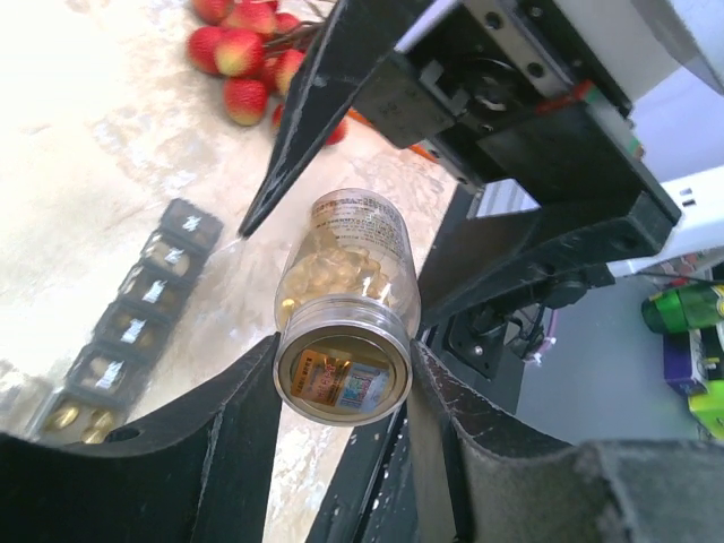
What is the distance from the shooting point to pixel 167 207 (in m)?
0.306

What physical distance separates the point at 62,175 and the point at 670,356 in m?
0.811

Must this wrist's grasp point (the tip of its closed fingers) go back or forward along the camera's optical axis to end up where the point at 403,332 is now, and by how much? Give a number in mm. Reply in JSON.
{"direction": "back", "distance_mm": 21}

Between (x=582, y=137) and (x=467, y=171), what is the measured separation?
0.247ft

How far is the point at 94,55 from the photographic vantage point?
0.337m

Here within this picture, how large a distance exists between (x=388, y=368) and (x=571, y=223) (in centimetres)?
9.1

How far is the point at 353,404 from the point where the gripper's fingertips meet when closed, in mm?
27

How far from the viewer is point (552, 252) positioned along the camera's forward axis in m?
0.168

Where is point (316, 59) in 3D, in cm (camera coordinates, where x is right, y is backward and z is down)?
(-1.7, -14.3, -7.1)

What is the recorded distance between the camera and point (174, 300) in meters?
0.289

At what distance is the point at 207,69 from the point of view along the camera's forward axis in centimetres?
37.9

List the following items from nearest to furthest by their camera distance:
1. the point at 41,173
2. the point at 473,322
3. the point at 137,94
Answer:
the point at 41,173 → the point at 137,94 → the point at 473,322

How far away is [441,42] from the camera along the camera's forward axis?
0.151m

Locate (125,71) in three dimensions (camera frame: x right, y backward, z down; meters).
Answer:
(-0.194, -0.347, -0.162)

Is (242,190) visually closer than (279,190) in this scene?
No

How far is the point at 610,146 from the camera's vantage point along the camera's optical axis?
136 millimetres

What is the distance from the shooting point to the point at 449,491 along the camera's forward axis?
0.242 feet

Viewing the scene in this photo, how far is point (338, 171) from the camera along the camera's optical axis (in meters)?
0.443

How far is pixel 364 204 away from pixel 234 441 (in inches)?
4.33

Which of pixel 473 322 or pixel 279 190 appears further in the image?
pixel 473 322

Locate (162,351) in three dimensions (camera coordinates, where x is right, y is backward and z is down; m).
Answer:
(-0.130, -0.276, 0.048)

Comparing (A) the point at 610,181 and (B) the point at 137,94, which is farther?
(B) the point at 137,94

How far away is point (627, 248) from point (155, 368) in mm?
277

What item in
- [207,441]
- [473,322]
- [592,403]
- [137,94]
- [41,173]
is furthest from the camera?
[592,403]

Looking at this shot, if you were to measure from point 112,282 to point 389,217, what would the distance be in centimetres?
21.5

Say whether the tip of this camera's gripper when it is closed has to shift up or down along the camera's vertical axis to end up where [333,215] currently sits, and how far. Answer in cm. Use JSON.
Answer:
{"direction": "up", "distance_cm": 4.7}

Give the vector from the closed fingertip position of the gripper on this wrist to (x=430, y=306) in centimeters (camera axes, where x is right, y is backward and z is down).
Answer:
(3.6, -5.2, -1.0)
